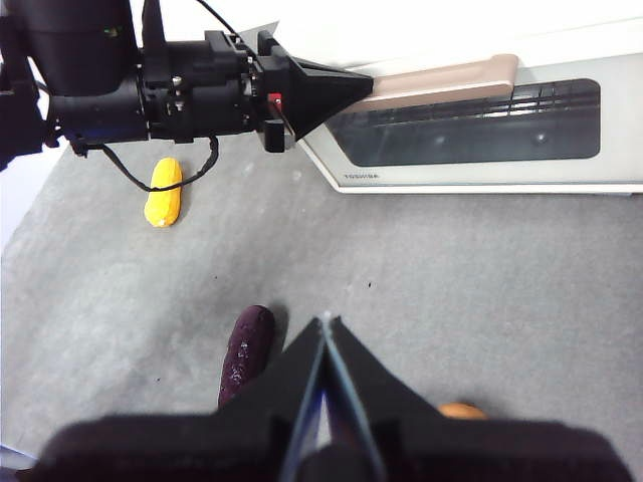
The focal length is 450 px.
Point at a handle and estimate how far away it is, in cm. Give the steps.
Position in the image: (489, 77)
Opposite edges: (372, 90), (514, 73)
Span in the image = sqrt((514 - 372)^2 + (90 - 73)^2) = 143 px
True span: about 9.9 cm
Depth = focal length * true span / span in the image = 450 * 9.9 / 143 = 31.2 cm
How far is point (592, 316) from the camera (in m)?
0.37
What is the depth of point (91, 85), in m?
0.28
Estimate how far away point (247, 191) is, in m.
0.64
